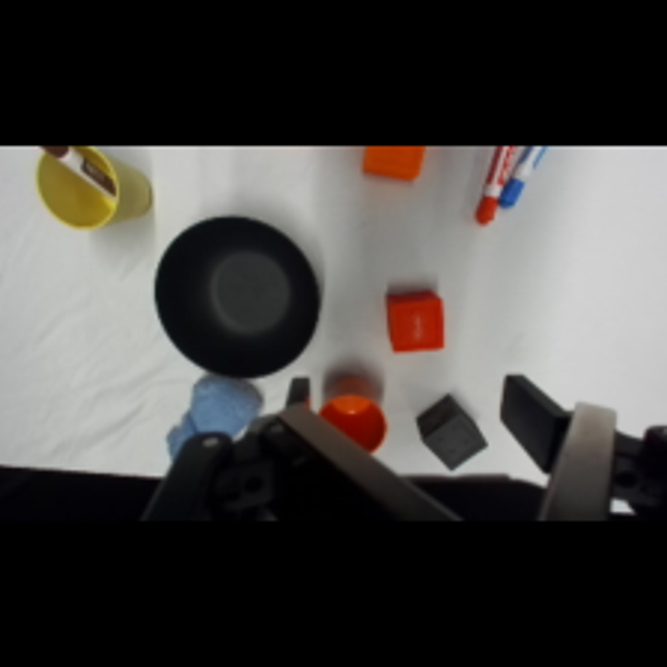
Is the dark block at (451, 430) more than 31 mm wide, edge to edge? yes
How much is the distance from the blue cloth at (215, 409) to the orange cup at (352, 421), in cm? 17.0 cm
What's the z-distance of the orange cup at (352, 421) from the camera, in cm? 46.0 cm
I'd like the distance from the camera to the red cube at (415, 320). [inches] 15.7 in
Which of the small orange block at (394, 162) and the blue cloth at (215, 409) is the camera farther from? the blue cloth
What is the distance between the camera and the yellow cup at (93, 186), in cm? 36.6 cm
